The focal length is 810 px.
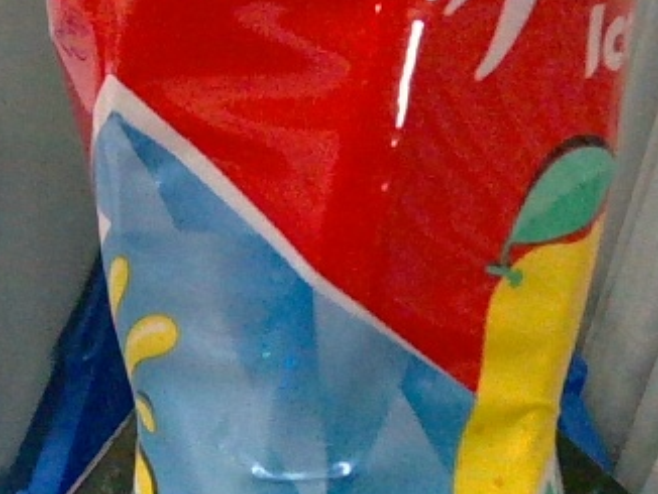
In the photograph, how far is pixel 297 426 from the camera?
6.3 cm

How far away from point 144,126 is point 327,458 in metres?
0.030

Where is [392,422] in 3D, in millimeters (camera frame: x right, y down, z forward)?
(5, 14, 63)

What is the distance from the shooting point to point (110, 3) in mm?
63

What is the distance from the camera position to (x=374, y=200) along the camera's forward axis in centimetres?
6.1

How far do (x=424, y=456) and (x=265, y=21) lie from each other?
0.119 ft

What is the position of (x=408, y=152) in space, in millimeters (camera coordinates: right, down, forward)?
(6, -7, 61)

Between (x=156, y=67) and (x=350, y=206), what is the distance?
0.74 inches

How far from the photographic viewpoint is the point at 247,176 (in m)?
0.062

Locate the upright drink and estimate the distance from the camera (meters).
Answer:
(323,47), 0.061 meters

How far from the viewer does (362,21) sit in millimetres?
61

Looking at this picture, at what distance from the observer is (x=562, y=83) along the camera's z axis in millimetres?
65

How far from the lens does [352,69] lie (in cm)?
6.1

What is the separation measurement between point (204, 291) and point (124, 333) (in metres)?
0.010

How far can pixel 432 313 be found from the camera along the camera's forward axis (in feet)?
0.207
